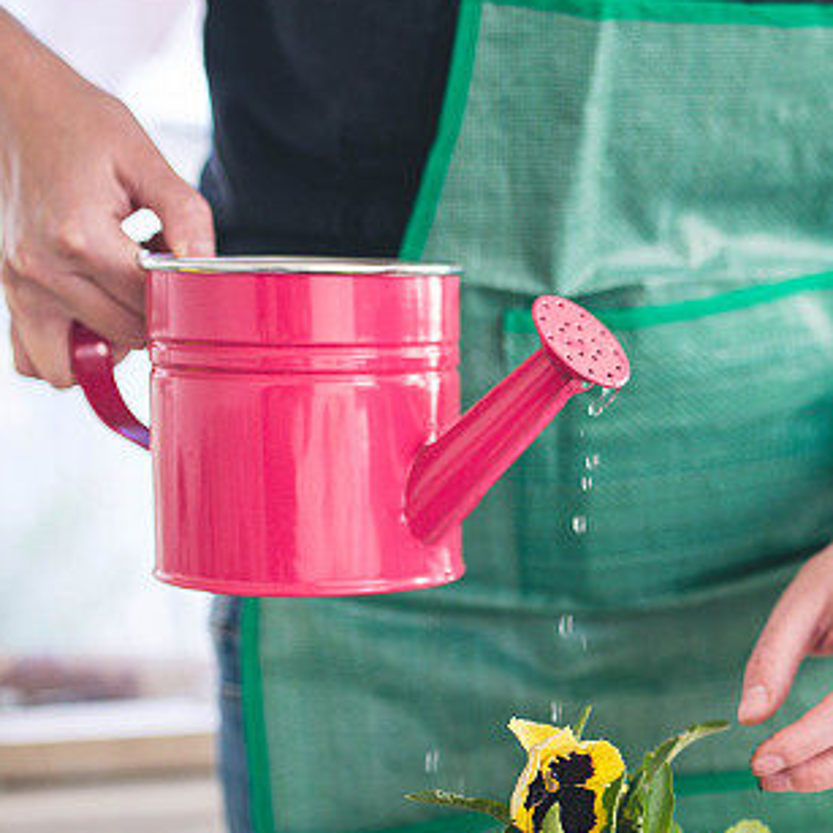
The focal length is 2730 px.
Would you mind estimating how wide the pink watering can is?
=> 137 mm
The pink watering can, length end to end?
=> 209 mm
depth of the pink watering can
=> 1114 mm
